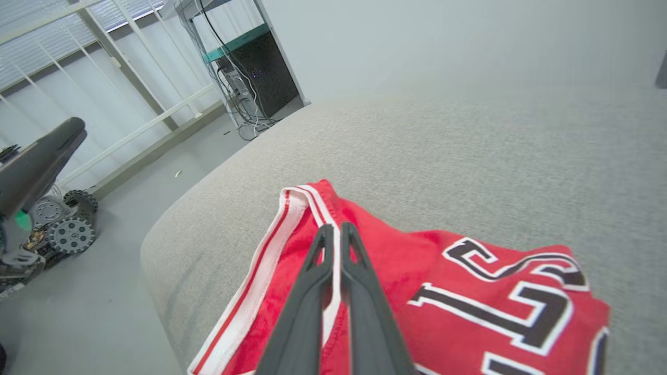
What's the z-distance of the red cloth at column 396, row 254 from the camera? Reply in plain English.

Roughly 13.8 centimetres.

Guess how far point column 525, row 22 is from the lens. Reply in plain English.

44.9 centimetres from the camera.

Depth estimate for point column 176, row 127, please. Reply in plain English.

Point column 176, row 127 sits about 193.0 centimetres away.

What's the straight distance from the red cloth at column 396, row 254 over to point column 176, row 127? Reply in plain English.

Roughly 221.8 centimetres.

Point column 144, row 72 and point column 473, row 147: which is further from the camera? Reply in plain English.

Point column 144, row 72 is more distant.

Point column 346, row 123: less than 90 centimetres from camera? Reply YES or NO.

YES

